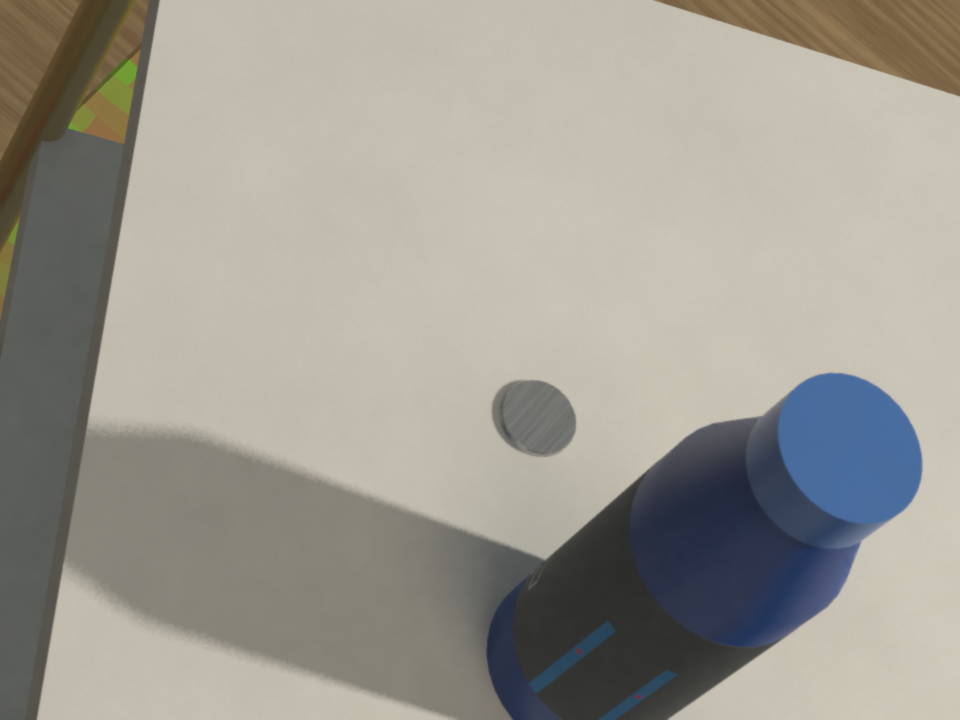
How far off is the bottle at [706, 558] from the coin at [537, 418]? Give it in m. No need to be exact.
0.12 m.
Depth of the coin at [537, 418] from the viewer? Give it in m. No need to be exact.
0.65 m.
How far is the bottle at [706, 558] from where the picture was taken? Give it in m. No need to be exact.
0.54 m.
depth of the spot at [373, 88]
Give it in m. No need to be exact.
0.67 m.
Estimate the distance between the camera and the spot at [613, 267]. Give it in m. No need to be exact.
0.68 m.
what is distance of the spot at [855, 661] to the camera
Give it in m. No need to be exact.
0.66 m.
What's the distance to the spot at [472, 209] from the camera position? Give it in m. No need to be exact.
0.67 m.
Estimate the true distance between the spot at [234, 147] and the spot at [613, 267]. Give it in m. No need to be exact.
0.10 m.
